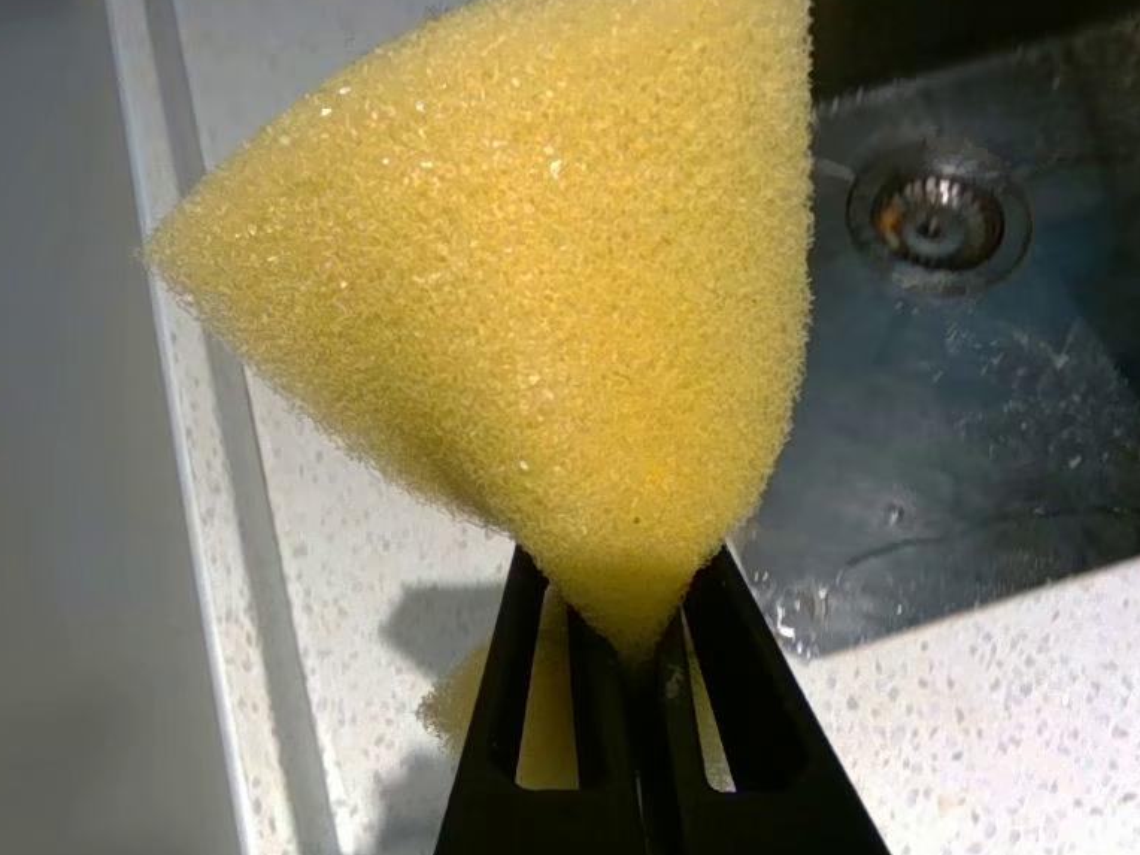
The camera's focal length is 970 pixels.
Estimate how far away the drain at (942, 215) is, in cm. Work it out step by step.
True size ≈ 11.7 cm
Opposite edges: (848, 205), (1030, 225)
Apparent size = √((1030 - 848)² + (225 - 205)²) = 183 px
Distance = focal length × true size / apparent size = 970 × 11.7 / 183 = 62.0 cm
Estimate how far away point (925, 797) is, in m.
0.306
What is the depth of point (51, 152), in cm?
44.3
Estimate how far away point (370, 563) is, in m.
0.373
